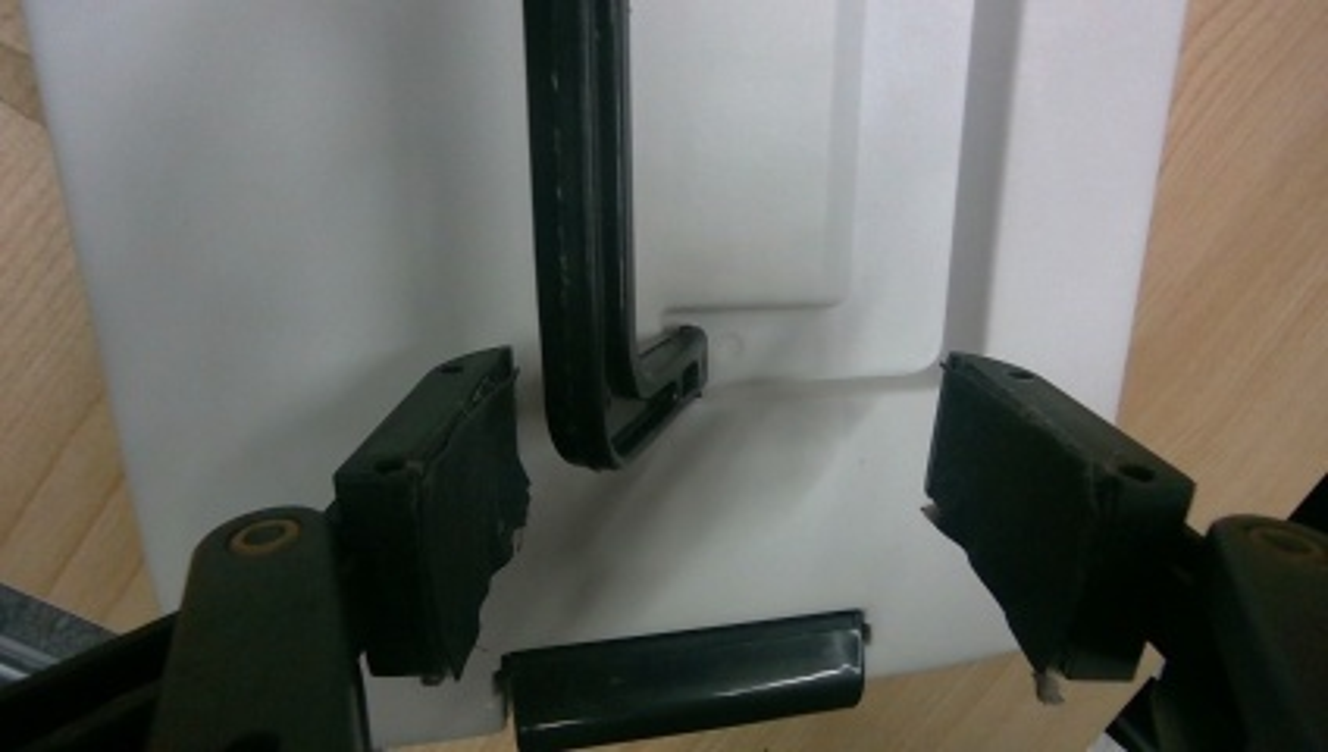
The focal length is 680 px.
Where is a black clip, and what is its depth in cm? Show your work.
Location: (681, 690)
Endpoints: (512, 705), (863, 660)
Size in pixels = √((863 - 512)² + (705 - 660)²) = 354 px
Physical size ≈ 6.7 cm
Depth = focal length · physical size / size in pixels = 680 · 6.7 / 354 = 12.9 cm
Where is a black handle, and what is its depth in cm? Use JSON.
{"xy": [587, 236], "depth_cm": 5.9}
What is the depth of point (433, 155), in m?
0.105
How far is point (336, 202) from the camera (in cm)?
10.4
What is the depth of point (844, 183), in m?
0.117
